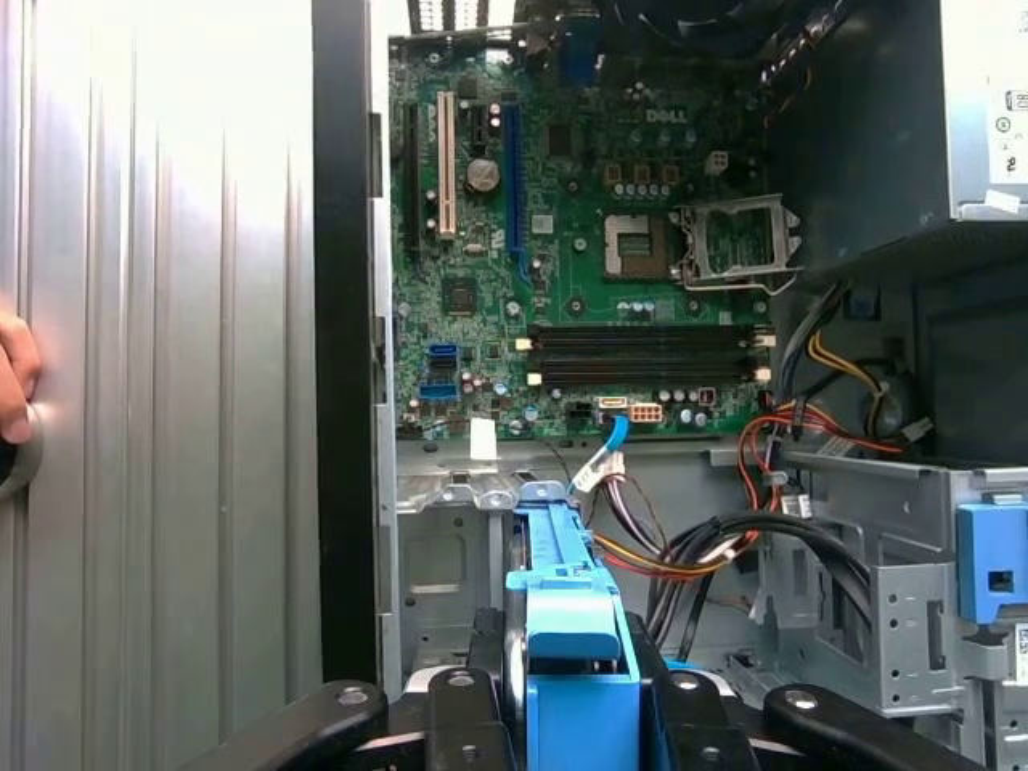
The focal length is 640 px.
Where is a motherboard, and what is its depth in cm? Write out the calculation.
Position in the image: (580, 228)
Opposite edges: (592, 84), (592, 434)
Apparent size = 434 - 84 = 350 px
Actual size ≈ 22.2 cm
Depth = focal length × actual size / apparent size = 640 × 22.2 / 350 = 40.6 cm
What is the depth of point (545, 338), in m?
0.391
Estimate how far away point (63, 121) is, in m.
0.389
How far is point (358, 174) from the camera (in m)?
0.229
